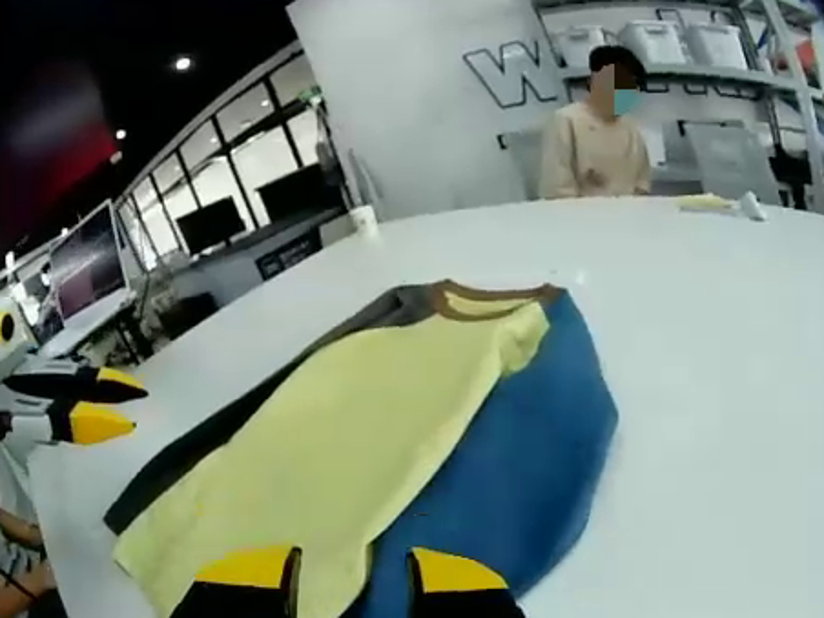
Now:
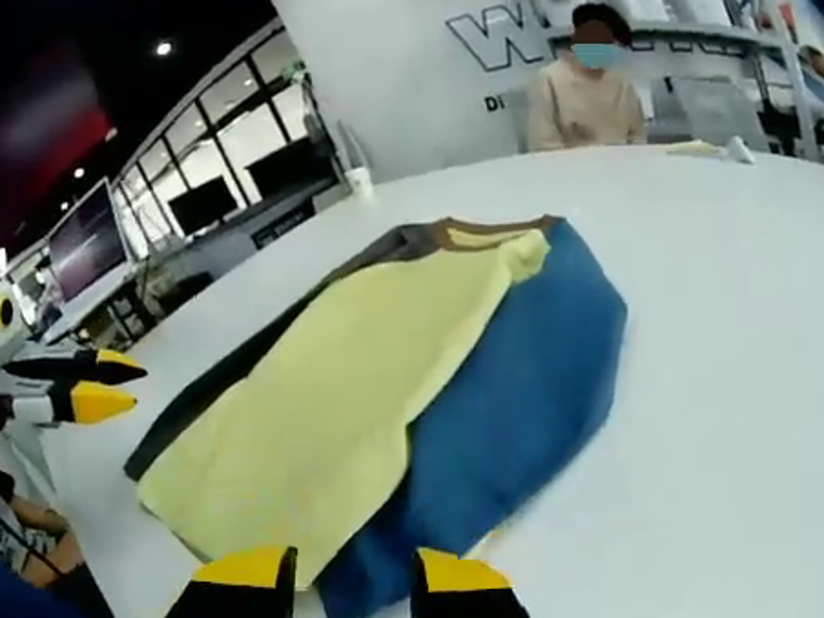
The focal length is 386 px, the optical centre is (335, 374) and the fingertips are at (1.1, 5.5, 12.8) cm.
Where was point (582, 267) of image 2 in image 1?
[580, 355]
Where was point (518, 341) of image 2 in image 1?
[505, 444]
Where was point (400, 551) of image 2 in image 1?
out of view
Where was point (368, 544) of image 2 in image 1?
out of view
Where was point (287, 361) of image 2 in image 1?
[268, 432]
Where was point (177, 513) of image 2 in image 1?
[152, 576]
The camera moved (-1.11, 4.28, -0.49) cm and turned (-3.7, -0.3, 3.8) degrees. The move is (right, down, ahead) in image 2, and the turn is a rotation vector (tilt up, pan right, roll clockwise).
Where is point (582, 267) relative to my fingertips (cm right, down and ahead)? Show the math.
Same point in image 1: (580, 355)
Lens distortion: too large to triangulate
Depth ≈ 25.6 cm
Right of the camera ≈ 19.9 cm
Down from the camera ≈ -8.6 cm
From the fingertips = (right, down, depth) − fingertips = (19.9, -8.6, 25.6) − (1.1, 5.5, 12.8) = (18.8, -14.1, 12.8) cm
Between the fingers? no
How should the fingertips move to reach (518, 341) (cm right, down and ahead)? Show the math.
Same point in image 1: (505, 444)
Lens distortion: too large to triangulate
Depth ≈ 21.7 cm
Right of the camera ≈ 11.2 cm
Down from the camera ≈ -2.0 cm
From the fingertips = (right, down, depth) − fingertips = (11.2, -2.0, 21.7) − (1.1, 5.5, 12.8) = (10.1, -7.5, 8.9) cm
Between the fingers? no
